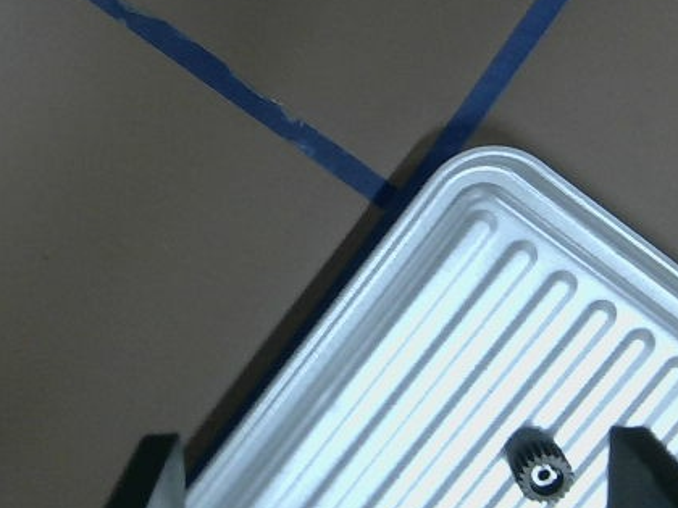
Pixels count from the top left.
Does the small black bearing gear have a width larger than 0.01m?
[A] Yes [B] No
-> A
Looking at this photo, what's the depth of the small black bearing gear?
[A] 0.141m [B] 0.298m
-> B
